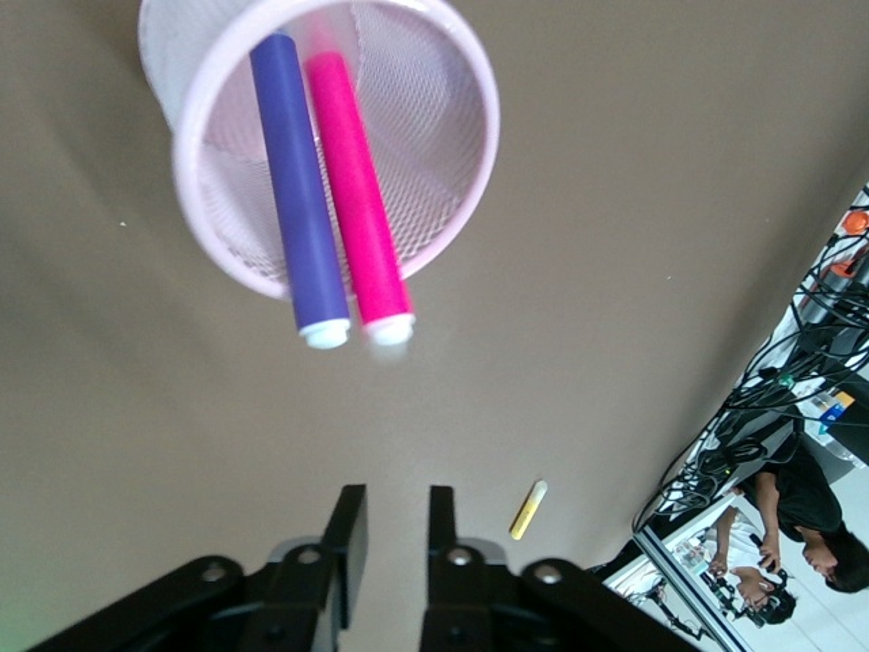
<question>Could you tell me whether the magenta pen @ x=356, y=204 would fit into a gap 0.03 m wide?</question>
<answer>Yep</answer>
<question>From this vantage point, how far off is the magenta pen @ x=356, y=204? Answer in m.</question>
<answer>0.149</answer>
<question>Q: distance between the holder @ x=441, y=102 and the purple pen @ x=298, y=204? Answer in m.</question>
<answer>0.059</answer>
